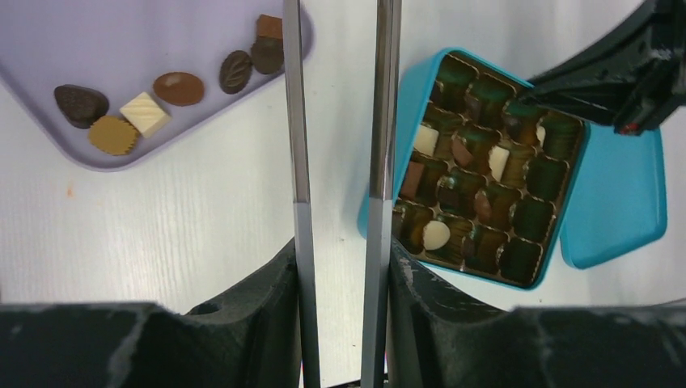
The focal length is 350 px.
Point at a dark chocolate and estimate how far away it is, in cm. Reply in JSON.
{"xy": [82, 101], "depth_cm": 24.6}
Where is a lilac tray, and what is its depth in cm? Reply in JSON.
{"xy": [101, 44], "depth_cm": 26.2}
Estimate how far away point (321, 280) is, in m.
0.331
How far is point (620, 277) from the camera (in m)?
0.469
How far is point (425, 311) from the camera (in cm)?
6.9
